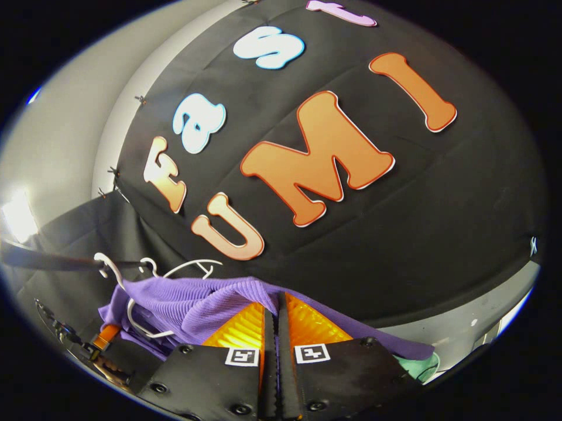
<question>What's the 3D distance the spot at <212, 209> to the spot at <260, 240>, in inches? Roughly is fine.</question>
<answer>~9 inches</answer>
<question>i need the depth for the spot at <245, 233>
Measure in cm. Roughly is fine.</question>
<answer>I'd estimate 68 centimeters.</answer>
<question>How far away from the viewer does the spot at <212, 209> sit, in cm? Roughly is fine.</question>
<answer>About 67 centimeters from the camera.</answer>
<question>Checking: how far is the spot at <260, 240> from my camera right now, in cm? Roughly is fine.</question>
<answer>It's 68 centimeters away.</answer>
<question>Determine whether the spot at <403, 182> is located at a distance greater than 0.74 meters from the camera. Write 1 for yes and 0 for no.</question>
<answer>0</answer>
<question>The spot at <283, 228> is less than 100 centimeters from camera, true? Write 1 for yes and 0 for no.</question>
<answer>1</answer>
